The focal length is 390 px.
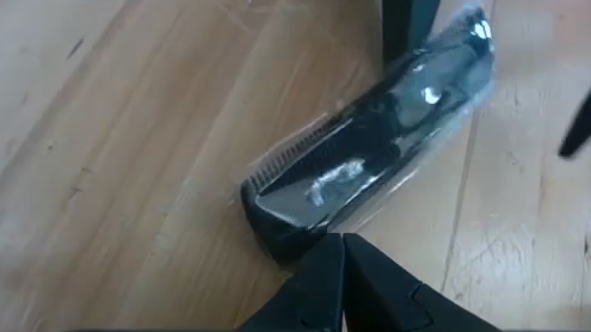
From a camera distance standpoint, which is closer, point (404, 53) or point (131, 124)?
point (131, 124)

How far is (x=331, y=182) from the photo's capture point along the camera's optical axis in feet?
0.358

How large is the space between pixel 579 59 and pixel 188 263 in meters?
0.214

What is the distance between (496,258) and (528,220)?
1.01 inches

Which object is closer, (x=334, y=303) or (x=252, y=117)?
(x=334, y=303)

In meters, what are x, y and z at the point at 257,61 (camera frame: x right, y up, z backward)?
(-0.011, 0.031, -0.117)

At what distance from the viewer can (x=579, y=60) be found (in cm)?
19.4

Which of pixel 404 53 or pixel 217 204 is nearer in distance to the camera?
pixel 217 204

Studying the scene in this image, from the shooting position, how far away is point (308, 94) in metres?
0.122

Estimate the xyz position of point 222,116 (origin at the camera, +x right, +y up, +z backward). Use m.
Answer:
(-0.020, 0.014, -0.110)

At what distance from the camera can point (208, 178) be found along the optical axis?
105mm

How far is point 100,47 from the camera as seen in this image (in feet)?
0.337

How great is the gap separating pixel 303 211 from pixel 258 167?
0.019m

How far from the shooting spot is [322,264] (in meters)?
0.082

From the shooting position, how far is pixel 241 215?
4.20 inches

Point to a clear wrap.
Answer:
(370, 143)

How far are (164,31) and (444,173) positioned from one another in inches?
4.06

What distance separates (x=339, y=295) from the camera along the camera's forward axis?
6.9 centimetres
